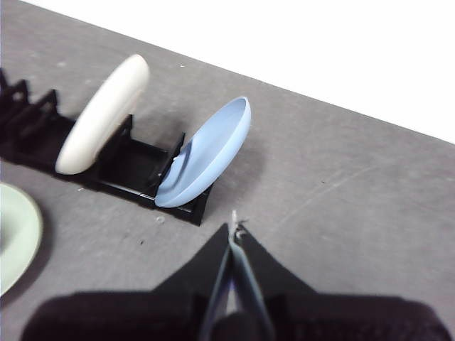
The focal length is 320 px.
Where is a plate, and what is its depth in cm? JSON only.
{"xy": [188, 168], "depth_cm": 51.3}
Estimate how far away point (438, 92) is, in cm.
72.2
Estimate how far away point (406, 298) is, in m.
0.476
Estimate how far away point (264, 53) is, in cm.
75.8
